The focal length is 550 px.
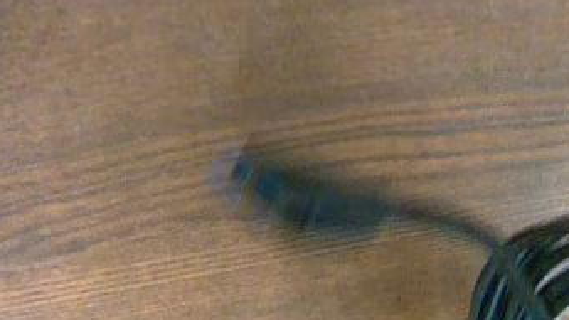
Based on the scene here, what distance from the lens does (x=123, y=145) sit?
0.790ft

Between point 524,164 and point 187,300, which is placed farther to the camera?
point 524,164

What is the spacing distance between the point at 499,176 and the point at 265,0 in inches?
5.46

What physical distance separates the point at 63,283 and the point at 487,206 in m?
0.19

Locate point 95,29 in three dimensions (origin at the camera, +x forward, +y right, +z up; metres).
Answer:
(0.246, -0.079, 0.055)

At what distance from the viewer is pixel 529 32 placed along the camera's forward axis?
0.889ft

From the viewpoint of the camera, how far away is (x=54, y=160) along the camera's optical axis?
23.7cm

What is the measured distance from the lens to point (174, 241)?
0.24 m

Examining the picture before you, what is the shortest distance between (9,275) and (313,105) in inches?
5.68

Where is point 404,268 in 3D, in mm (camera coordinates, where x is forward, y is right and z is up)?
(247, 56, -50)

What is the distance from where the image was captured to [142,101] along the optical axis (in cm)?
24.4

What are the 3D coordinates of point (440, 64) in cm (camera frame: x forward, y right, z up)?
(26.3, 7.6, 4.6)

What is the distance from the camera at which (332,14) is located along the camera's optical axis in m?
0.26

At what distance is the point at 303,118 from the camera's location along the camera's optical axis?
25.1cm

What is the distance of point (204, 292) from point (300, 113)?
0.09 metres

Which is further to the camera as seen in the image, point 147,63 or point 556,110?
point 556,110

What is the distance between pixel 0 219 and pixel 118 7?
100 millimetres

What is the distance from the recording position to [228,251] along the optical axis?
0.786 ft

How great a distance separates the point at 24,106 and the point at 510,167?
0.722 ft

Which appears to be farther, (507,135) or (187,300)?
(507,135)

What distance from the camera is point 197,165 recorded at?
0.24m
